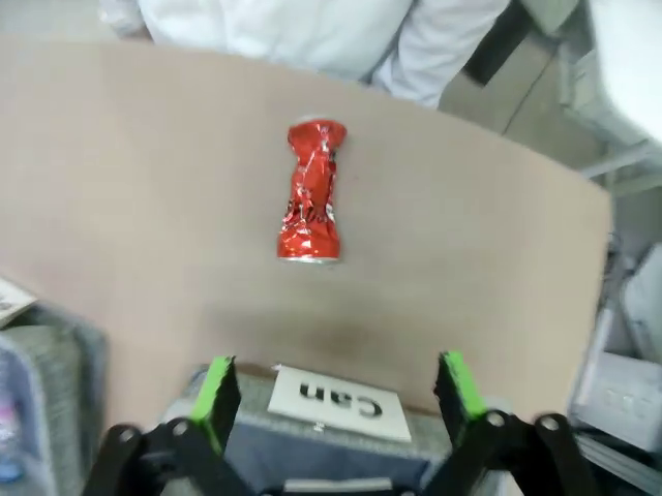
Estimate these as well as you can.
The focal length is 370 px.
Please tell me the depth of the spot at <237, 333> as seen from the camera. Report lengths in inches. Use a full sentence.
The distance from the camera to the spot at <237, 333> is 12.7 inches.
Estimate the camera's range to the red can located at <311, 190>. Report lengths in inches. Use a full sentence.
The z-distance from the camera to the red can located at <311, 190> is 11.5 inches.
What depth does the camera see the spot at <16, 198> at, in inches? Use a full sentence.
The spot at <16, 198> sits 12.3 inches from the camera.
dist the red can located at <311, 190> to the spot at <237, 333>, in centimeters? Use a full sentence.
The 3D distance between the red can located at <311, 190> and the spot at <237, 333> comes to 14.2 centimeters.
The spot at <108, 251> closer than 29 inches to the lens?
Yes
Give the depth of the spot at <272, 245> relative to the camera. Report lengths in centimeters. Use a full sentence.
Along the camera's viewing axis, the spot at <272, 245> is 33.1 centimeters out.
